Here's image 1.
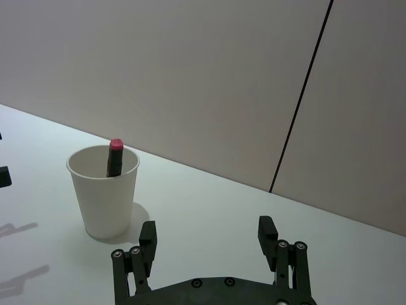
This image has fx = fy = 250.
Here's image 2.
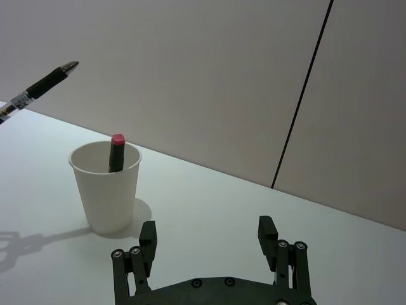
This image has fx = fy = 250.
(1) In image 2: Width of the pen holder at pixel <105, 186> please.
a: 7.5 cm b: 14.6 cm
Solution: a
